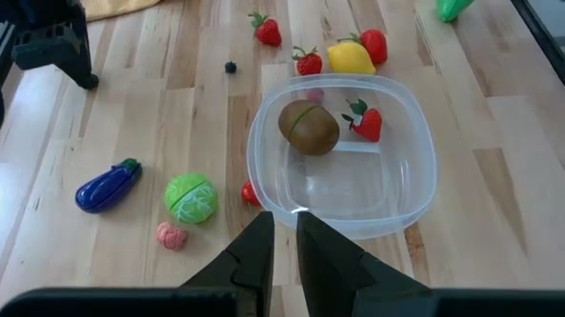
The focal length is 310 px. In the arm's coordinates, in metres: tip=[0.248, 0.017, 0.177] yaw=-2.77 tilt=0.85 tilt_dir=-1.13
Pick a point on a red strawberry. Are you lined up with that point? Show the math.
Red strawberry: at (373, 39)
Going straight down, the gripper lands at: (292, 297)
Error right in the image: about 0.114 m
Error up in the image: about 0.289 m
Image right, in the arm's axes = (cos(yaw), sin(yaw)) = (cos(-2.77), sin(-2.77)) = (-0.932, -0.363)
Image up, in the arm's axes = (-sin(yaw), cos(yaw)) = (0.363, -0.932)
Move = error right * image right + error up * image up = 0.114 * (-0.932, -0.363) + 0.289 * (0.363, -0.932) = (-0.001, -0.311) m
New position = tip + move = (0.248, 0.017) + (-0.001, -0.311) = (0.247, -0.294) m
Length of the move = sqrt((-0.001)^2 + (-0.311)^2) = 0.311 m
Lined up (within 0.02 m)? 0.311 >= 0.02, so no
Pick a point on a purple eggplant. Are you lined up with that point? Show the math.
Purple eggplant: at (104, 190)
Going straight down, the gripper lands at: (292, 297)
Error right in the image: about -0.186 m
Error up in the image: about 0.099 m
Image right, in the arm's axes = (cos(yaw), sin(yaw)) = (cos(-2.77), sin(-2.77)) = (-0.932, -0.363)
Image up, in the arm's axes = (-sin(yaw), cos(yaw)) = (0.363, -0.932)
Move = error right * image right + error up * image up = -0.186 * (-0.932, -0.363) + 0.099 * (0.363, -0.932) = (0.209, -0.025) m
New position = tip + move = (0.248, 0.017) + (0.209, -0.025) = (0.457, -0.008) m
Length of the move = sqrt(0.209^2 + (-0.025)^2) = 0.210 m
Lined up (within 0.02 m)? 0.210 >= 0.02, so no
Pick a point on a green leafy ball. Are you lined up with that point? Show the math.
Green leafy ball: at (191, 194)
Going straight down, the gripper lands at: (292, 297)
Error right in the image: about -0.091 m
Error up in the image: about 0.087 m
Image right, in the arm's axes = (cos(yaw), sin(yaw)) = (cos(-2.77), sin(-2.77)) = (-0.932, -0.363)
Image up, in the arm's axes = (-sin(yaw), cos(yaw)) = (0.363, -0.932)
Move = error right * image right + error up * image up = -0.091 * (-0.932, -0.363) + 0.087 * (0.363, -0.932) = (0.116, -0.048) m
New position = tip + move = (0.248, 0.017) + (0.116, -0.048) = (0.364, -0.031) m
Length of the move = sqrt(0.116^2 + (-0.048)^2) = 0.126 m
Lined up (within 0.02 m)? 0.126 >= 0.02, so no
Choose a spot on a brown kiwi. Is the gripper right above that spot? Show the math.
Brown kiwi: at (310, 128)
Going straight down, the gripper lands at: (292, 297)
Error right in the image: about 0.026 m
Error up in the image: about 0.154 m
Image right, in the arm's axes = (cos(yaw), sin(yaw)) = (cos(-2.77), sin(-2.77)) = (-0.932, -0.363)
Image up, in the arm's axes = (-sin(yaw), cos(yaw)) = (0.363, -0.932)
Move = error right * image right + error up * image up = 0.026 * (-0.932, -0.363) + 0.154 * (0.363, -0.932) = (0.032, -0.153) m
New position = tip + move = (0.248, 0.017) + (0.032, -0.153) = (0.280, -0.136) m
Length of the move = sqrt(0.032^2 + (-0.153)^2) = 0.156 m
Lined up (within 0.02 m)? 0.156 >= 0.02, so no
